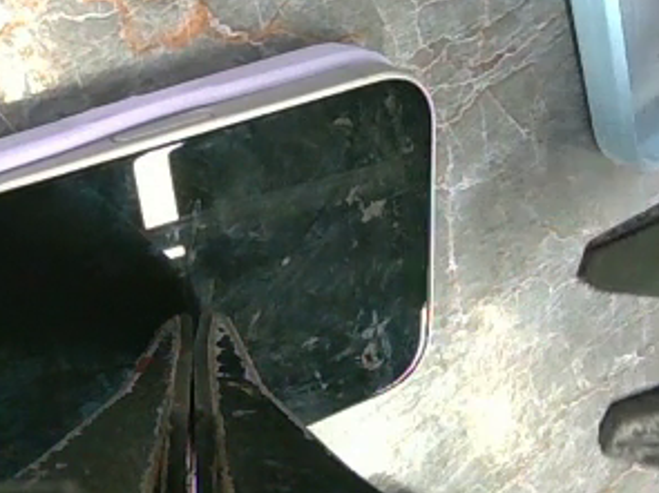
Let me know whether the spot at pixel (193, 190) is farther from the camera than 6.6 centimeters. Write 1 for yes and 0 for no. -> 1
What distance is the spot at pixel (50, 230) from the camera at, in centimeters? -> I'd say 12.8 centimeters.
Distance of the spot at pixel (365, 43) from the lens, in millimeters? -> Roughly 172 millimeters.
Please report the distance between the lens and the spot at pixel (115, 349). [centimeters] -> 14.5 centimeters from the camera.
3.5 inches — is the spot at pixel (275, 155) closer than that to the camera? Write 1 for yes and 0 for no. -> 0
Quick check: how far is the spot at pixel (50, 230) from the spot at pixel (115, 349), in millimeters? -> Just about 27 millimeters.
